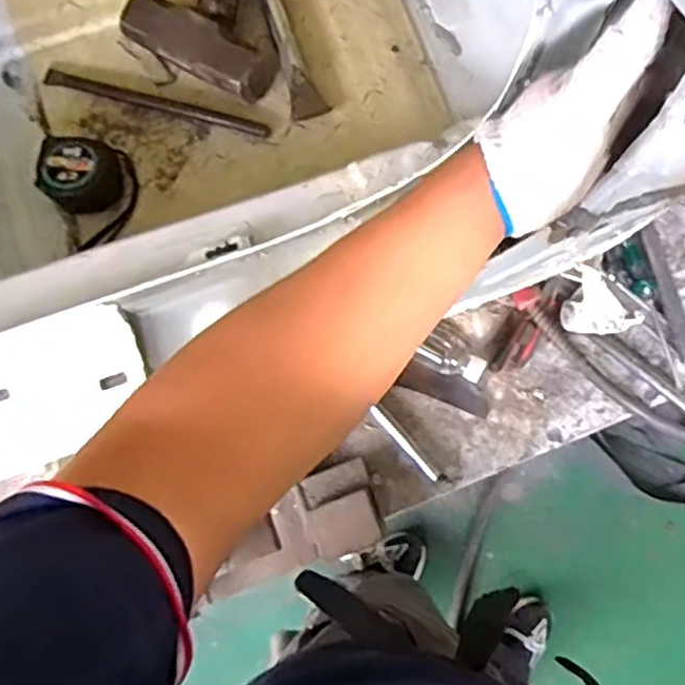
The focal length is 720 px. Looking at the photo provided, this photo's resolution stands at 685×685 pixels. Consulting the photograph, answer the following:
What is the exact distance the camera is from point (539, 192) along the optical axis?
39.6cm

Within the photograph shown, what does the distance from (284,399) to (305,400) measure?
12 mm

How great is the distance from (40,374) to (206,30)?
0.33 m

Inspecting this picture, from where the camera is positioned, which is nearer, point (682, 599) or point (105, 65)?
point (105, 65)

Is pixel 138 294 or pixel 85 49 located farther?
pixel 85 49

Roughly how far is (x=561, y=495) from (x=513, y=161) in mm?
1145

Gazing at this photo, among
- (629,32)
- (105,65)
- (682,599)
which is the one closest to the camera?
(629,32)

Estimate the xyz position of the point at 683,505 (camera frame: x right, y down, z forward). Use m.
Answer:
(0.682, 0.325, 1.344)

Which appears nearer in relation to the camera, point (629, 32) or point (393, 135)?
point (629, 32)

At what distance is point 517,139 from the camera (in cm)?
37.8

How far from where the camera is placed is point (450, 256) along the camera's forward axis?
1.300ft

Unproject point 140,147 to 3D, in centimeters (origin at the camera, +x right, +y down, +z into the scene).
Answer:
(-18.1, -18.7, 73.1)

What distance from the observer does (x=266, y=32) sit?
0.71m

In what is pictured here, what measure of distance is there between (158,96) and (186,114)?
0.109ft

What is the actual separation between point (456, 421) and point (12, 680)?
765mm

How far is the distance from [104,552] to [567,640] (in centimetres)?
126.1

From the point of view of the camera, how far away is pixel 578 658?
4.324 ft

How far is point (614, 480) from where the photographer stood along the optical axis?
1.38m

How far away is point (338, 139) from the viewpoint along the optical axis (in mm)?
682

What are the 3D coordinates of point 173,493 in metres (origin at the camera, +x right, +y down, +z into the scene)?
(-0.076, 0.072, 0.373)

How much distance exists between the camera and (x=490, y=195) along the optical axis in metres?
0.39

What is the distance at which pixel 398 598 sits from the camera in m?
1.02

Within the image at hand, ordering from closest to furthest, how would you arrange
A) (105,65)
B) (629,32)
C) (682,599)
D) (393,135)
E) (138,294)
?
(629,32), (138,294), (393,135), (105,65), (682,599)
